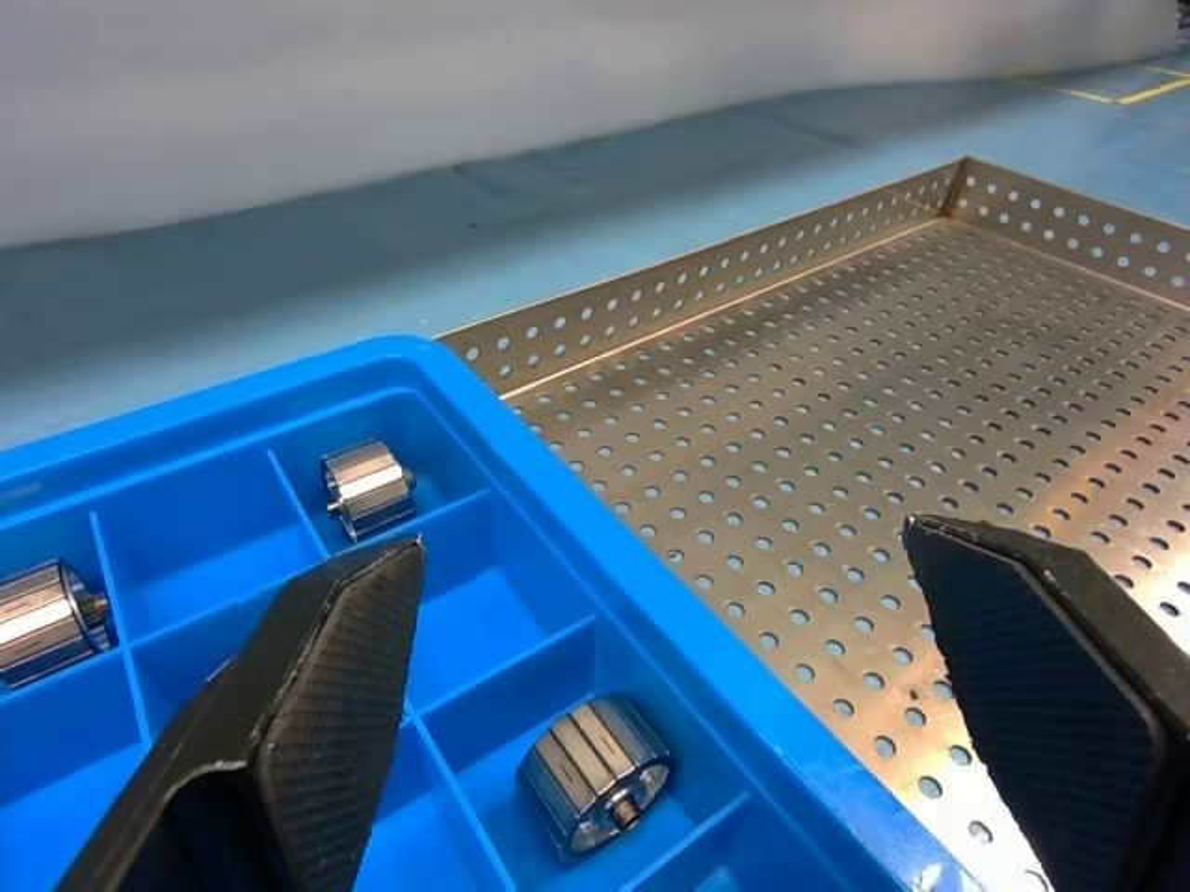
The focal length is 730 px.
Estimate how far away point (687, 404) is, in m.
0.33
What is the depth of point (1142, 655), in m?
0.07
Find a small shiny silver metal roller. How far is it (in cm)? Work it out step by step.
Position in the image: (369, 487)
Endpoints: (329, 504), (407, 468)
Span in pixels = sqrt((407 - 329)**2 + (504 - 468)**2) = 86 px
True span ~ 2.7 cm
Depth = focal length * true span / span in pixels = 730 * 2.7 / 86 = 22.9 cm
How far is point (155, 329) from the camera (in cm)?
36.4
